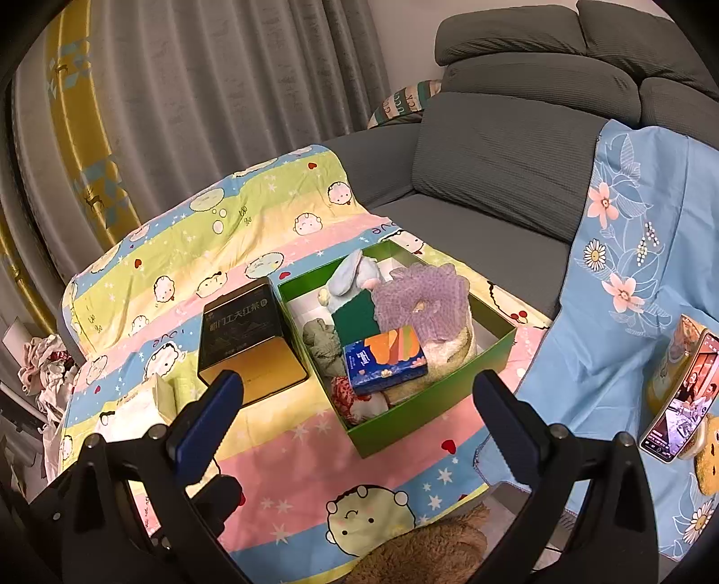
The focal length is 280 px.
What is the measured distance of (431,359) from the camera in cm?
25.1

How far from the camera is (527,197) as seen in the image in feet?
1.70

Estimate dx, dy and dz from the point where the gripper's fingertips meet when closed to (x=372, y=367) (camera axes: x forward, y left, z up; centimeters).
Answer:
(11.2, -0.9, -2.9)

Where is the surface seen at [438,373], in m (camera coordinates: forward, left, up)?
(0.246, -0.073, -0.075)

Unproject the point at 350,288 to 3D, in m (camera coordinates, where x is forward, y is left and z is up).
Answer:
(0.372, 0.015, 0.008)

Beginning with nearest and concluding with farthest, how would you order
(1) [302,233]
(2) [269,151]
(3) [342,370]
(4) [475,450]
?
(4) [475,450]
(3) [342,370]
(1) [302,233]
(2) [269,151]

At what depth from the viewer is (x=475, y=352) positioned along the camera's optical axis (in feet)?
0.84

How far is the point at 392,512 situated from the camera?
197 millimetres

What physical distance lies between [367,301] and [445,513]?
0.26m

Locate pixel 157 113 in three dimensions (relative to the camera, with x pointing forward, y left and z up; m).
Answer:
(0.667, 0.789, 0.699)

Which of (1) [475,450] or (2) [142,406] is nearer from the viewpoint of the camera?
(1) [475,450]

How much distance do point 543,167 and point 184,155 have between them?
1.19 meters

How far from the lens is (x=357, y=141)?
796mm

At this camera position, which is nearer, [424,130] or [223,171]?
[424,130]

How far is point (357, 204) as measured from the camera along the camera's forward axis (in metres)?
0.76

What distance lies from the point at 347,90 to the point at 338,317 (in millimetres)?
1250

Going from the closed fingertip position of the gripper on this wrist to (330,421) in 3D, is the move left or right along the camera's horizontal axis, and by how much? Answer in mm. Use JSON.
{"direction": "left", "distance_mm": 35}

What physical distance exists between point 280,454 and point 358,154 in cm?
79.8

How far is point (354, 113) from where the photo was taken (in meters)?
1.15

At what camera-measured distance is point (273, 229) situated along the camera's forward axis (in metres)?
0.69

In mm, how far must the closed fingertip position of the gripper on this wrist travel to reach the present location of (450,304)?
159

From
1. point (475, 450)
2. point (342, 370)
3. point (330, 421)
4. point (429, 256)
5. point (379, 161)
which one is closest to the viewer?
point (475, 450)

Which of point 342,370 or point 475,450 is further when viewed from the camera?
point 342,370

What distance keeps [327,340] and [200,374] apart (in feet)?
0.54

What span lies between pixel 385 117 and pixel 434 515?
115.2 centimetres

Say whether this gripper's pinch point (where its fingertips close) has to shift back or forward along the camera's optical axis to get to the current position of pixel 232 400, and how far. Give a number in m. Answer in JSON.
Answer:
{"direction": "back", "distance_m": 0.037}

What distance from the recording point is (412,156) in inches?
33.65
